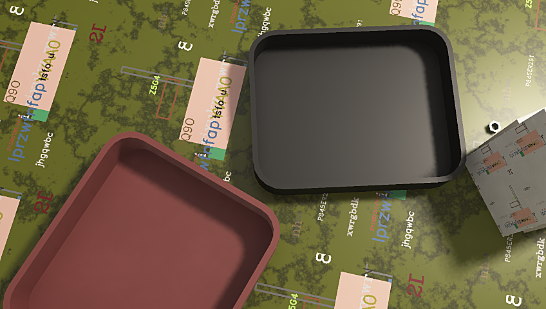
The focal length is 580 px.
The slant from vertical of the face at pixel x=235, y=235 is 90°.
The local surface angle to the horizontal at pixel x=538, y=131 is 79°.
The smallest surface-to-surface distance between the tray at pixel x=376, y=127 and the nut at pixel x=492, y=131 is 4.3 cm.
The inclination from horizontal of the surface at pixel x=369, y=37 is 90°.
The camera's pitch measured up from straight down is 14°.
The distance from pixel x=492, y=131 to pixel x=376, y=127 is 13.8 cm.
